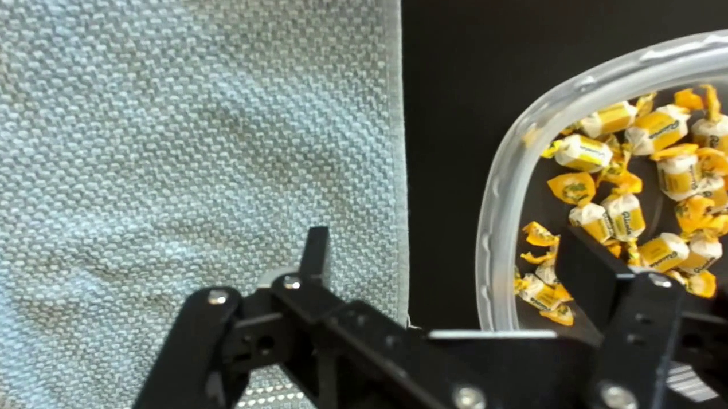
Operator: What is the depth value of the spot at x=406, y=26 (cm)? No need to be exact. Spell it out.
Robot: eighteen centimetres
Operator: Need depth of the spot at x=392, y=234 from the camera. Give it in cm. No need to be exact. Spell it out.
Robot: twenty-two centimetres
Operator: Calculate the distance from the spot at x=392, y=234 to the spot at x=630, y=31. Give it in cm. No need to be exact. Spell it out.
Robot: fifteen centimetres
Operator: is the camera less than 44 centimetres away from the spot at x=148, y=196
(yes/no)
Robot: yes
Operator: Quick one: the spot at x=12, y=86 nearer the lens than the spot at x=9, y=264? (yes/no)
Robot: yes
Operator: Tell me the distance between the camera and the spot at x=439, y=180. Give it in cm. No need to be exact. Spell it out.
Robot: twenty-one centimetres
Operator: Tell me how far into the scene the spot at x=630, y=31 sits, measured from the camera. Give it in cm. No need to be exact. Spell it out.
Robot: twenty centimetres
